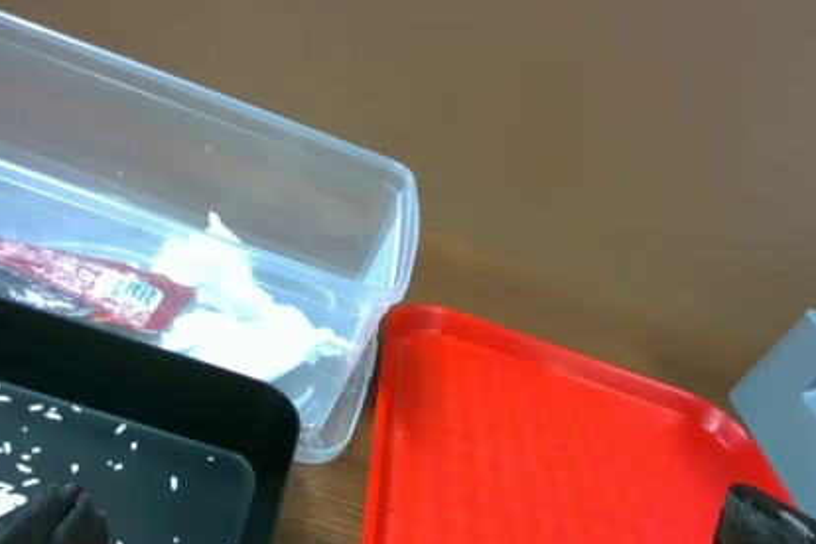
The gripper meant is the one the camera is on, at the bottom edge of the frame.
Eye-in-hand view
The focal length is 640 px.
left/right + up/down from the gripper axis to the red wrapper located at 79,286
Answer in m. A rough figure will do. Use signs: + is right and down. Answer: [-0.16, 0.07]
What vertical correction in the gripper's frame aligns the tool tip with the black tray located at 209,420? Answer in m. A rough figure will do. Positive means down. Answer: 0.12
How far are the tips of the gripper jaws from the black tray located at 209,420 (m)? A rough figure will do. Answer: 0.23
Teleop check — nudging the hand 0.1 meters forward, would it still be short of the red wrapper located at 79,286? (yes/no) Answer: Yes.
